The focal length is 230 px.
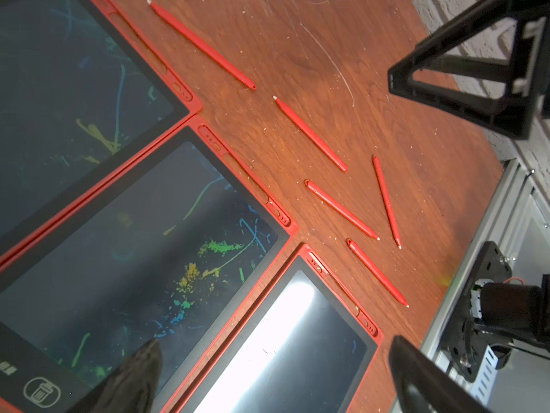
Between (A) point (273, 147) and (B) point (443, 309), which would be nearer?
(A) point (273, 147)

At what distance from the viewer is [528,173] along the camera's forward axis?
0.450m

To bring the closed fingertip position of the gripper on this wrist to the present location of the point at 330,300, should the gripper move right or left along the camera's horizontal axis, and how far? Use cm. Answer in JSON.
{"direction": "right", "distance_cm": 5.7}

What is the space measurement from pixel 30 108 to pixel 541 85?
0.317 metres

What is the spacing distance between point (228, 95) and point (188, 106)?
41mm

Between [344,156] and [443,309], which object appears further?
[443,309]

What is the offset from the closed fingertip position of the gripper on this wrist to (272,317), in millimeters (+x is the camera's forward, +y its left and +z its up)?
(119, 4, -44)

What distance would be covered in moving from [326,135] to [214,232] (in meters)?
0.165

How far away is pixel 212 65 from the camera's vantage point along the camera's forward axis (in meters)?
0.229

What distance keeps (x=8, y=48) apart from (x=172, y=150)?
0.402ft

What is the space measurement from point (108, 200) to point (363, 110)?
0.965 ft

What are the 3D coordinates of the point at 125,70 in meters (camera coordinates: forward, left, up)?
(0.198, 0.125, 0.107)

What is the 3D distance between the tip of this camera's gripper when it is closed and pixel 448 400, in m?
0.056

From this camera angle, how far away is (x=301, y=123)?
260mm

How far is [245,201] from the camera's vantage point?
0.724 feet

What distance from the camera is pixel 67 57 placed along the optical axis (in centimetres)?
18.3

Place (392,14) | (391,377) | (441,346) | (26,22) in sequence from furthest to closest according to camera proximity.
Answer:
(392,14) → (441,346) → (391,377) → (26,22)

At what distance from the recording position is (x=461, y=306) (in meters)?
0.308

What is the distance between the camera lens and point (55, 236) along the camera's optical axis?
0.164 metres

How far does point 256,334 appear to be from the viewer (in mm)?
205

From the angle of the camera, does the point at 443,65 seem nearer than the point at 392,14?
Yes

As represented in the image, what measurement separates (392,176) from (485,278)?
0.211 meters

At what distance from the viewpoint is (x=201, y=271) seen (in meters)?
0.196

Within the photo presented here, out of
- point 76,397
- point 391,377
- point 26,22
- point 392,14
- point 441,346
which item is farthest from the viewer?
point 392,14

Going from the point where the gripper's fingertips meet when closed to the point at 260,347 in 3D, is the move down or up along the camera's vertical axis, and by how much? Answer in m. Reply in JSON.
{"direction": "down", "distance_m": 0.066}

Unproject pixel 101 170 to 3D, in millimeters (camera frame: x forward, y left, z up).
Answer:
(180, 133, 26)

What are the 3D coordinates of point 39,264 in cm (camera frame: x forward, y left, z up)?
(15.8, 16.0, -3.7)
